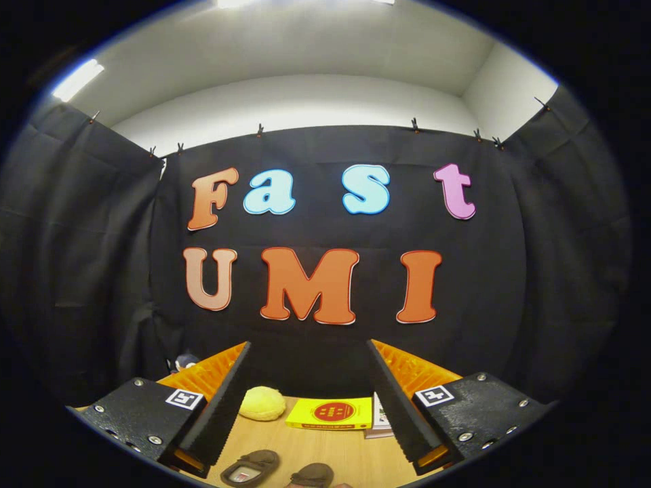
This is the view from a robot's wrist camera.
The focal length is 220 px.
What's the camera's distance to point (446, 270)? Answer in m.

0.749 m

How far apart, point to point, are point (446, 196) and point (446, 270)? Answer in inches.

13.6 in

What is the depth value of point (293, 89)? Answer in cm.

153.3 cm

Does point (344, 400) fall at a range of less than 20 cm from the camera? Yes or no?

No

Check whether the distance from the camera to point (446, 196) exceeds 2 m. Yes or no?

No

